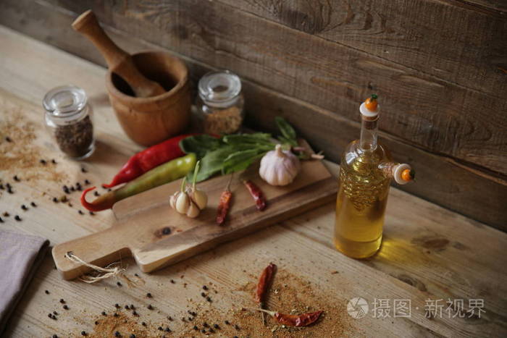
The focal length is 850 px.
The glass spice jar at (69, 121) — how wide is it in reality?
0.07 m
In the real world, how long is the glass oil bottle at (366, 188)?
0.21 m
I'd like the real length of the glass spice jar at (69, 121), please.
0.11 m
Planning a pinch grasp: is the wooden mortar at (153, 108) narrower than the 0.061 m finger gap? (yes/no)
no
Depth of the wooden pestle at (116, 56) from the viewer?
1.25 m
Does the glass oil bottle at (366, 188) surpass 0.04 m in width? (yes/no)
yes
Would you say the red chili pepper at (148, 160) is wider than 0.061 m? (yes/no)
no
Roughly how long would you say the green chili pepper at (142, 183) is?
0.18 m
